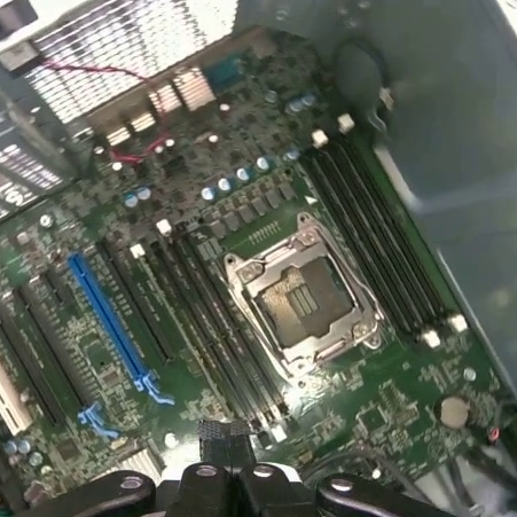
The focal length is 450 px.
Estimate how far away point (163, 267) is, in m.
0.293
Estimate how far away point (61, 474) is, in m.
0.293
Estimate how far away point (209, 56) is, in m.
0.275
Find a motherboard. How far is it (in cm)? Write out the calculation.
Location: (242, 274)
Endpoints: (7, 453), (406, 214)
Size in the image = √((406 − 7)² + (453 − 214)²) = 465 px
Real size ≈ 30.5 cm
Distance = focal length × real size ÷ size in the image = 450 × 30.5 ÷ 465 = 29.5 cm
